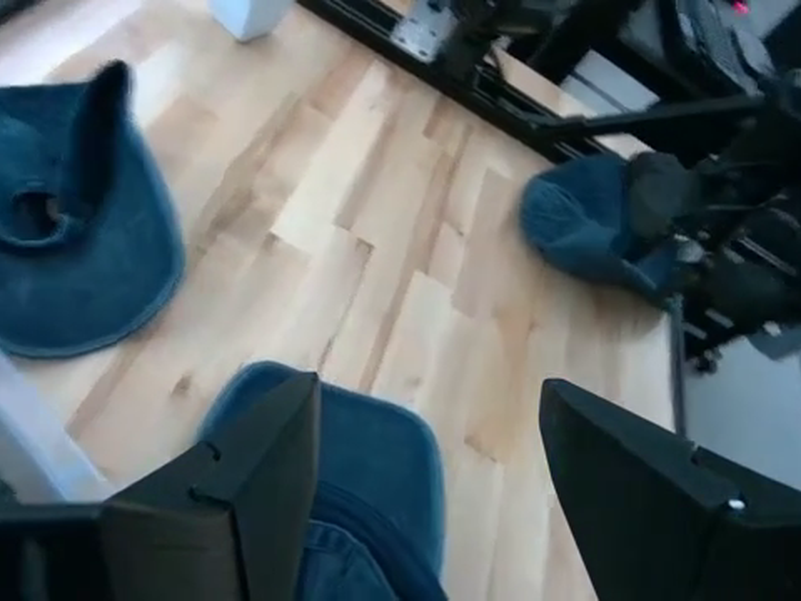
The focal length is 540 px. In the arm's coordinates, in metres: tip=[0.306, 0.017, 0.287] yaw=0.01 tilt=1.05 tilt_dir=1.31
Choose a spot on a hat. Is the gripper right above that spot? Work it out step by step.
Hat: pixel (19, 186)
Spot straight below the gripper: (204, 597)
Offset right in the picture ≈ -0.175 m
Offset up in the picture ≈ 0.226 m
Picture right, in the arm's axes = (cos(yaw), sin(yaw)) = (cos(0.01), sin(0.01)) = (1.000, 0.010)
Picture up, in the arm's axes = (-sin(yaw), cos(yaw)) = (-0.010, 1.000)
Move = offset right · picture right + offset up · picture up = -0.175 · (1.000, 0.010) + 0.226 · (-0.010, 1.000) = (-0.177, 0.224) m
Target = tip + move = (0.306, 0.017) + (-0.177, 0.224) = (0.129, 0.241) m
Length of the move = √((-0.177)² + 0.224²) = 0.285 m
Lined up (within 0.02 m)? 0.285 ≥ 0.02, so no
